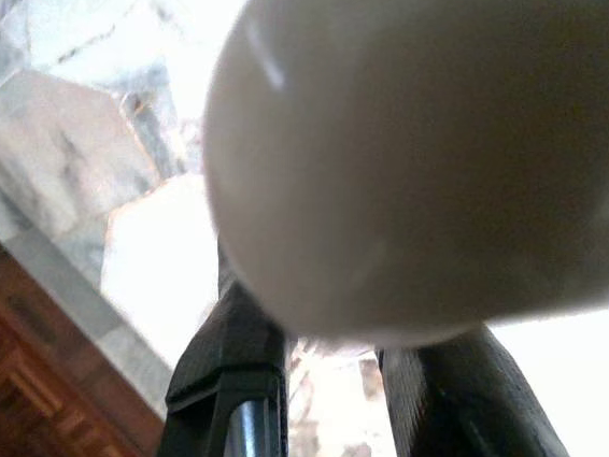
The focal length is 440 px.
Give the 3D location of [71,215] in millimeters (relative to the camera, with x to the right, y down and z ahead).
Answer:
(-517, -29, 955)

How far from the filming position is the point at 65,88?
83.5 cm

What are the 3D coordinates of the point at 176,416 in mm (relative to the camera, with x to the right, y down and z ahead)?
(-19, 28, 62)

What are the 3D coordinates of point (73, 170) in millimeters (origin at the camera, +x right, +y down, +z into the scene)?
(-483, -122, 902)

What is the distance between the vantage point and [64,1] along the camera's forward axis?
77.3cm

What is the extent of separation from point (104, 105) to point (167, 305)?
0.435 m

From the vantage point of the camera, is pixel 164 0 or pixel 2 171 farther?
pixel 2 171

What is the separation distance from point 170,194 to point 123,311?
358 mm

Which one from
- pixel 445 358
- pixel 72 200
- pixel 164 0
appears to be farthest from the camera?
pixel 72 200

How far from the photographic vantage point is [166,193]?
0.847 m

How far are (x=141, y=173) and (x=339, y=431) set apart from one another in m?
0.668

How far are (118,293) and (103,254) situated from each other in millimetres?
100

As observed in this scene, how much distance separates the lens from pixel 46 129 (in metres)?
0.886

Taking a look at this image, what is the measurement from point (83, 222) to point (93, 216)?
0.120ft

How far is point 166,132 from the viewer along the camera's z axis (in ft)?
2.621

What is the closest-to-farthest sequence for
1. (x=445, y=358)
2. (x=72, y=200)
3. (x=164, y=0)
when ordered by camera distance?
1. (x=445, y=358)
2. (x=164, y=0)
3. (x=72, y=200)

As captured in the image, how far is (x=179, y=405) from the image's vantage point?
0.207 feet

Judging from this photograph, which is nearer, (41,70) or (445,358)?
(445,358)

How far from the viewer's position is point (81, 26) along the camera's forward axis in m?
0.778

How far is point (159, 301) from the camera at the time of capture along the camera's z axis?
3.151 ft

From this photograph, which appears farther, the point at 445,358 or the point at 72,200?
the point at 72,200

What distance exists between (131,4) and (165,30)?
74mm

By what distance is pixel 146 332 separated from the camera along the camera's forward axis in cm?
102.0
